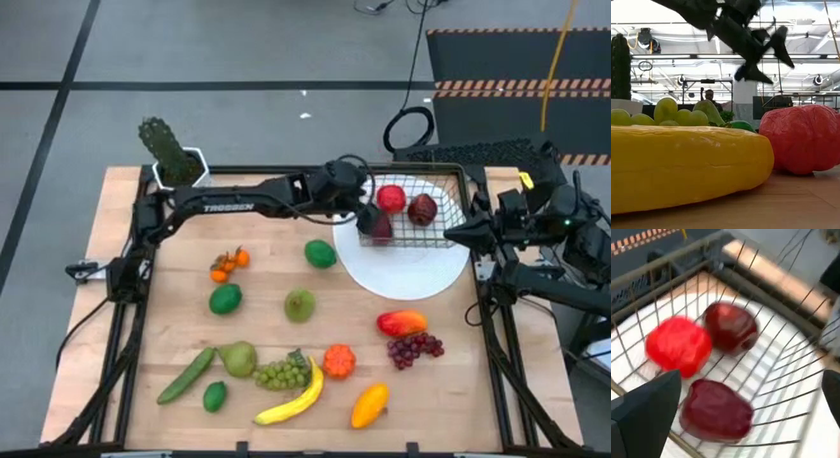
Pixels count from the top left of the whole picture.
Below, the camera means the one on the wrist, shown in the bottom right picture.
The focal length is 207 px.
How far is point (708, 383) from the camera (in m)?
0.236
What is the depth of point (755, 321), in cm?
29.4
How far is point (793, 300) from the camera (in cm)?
44.2
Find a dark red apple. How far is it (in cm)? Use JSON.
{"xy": [730, 326], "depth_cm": 27.4}
